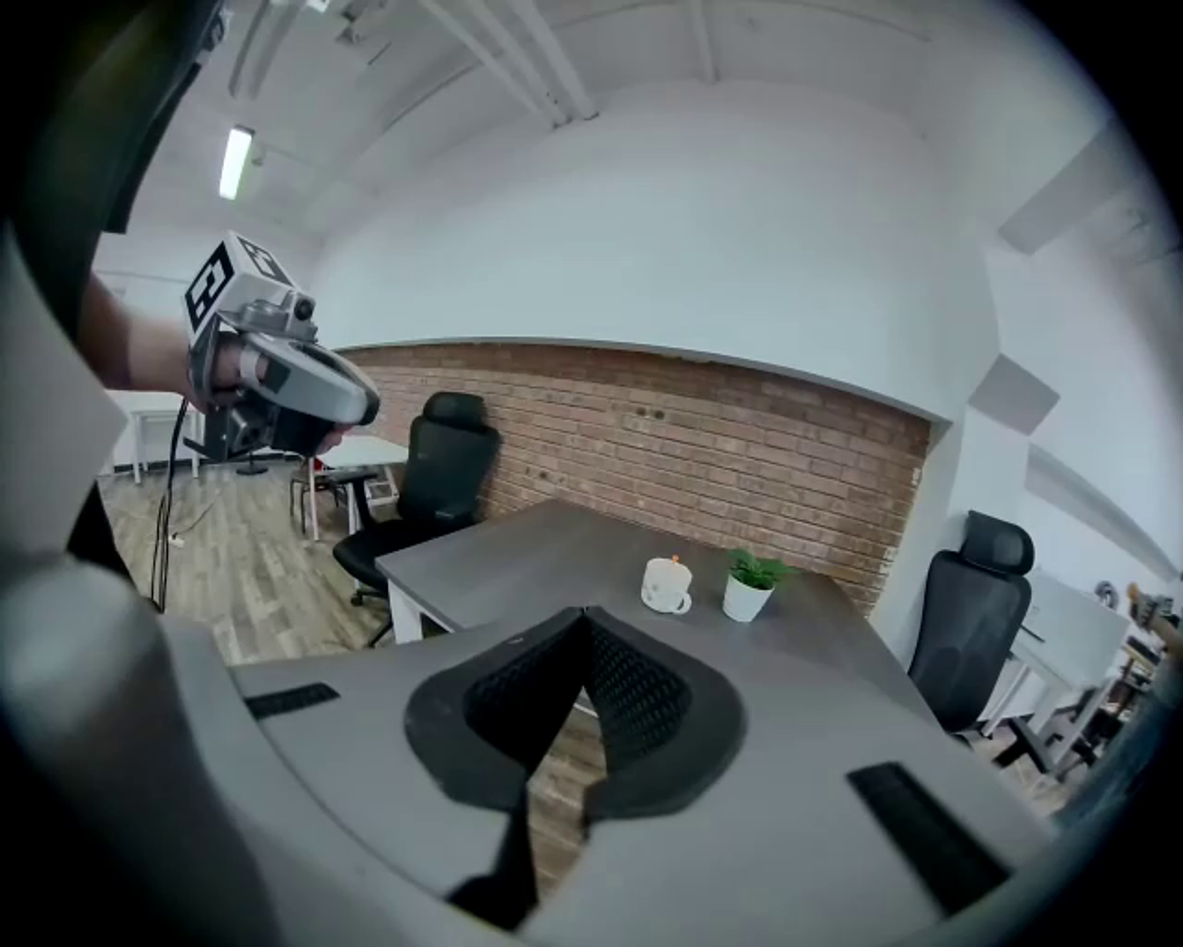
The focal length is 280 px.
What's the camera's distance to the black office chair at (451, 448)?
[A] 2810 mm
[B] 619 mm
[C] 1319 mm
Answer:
[C] 1319 mm
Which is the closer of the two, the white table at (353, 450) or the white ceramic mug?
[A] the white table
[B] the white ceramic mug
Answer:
[B] the white ceramic mug
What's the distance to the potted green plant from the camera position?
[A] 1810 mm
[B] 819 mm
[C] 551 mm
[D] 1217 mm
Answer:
[C] 551 mm
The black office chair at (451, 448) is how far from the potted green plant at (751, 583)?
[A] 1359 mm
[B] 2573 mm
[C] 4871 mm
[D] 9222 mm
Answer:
[A] 1359 mm
